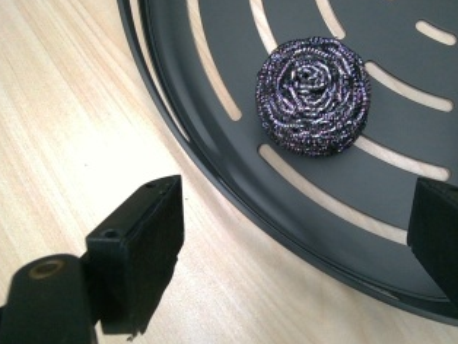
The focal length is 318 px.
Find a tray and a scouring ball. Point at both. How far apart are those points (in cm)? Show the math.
Tray: at (425, 55), depth: about 18.7 cm
Scouring ball: at (314, 95), depth: about 15.0 cm
Gap in the image plane: about 7.9 cm
Depth gap = 18.7 - 15.0 = 3.7 cm
Distance = sqrt(gap in the image plane^2 + depth gap^2) = sqrt(7.9^2 + 3.7^2) = 8.7 cm
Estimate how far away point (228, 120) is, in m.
0.191
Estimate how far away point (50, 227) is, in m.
0.193
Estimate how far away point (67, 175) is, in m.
0.196
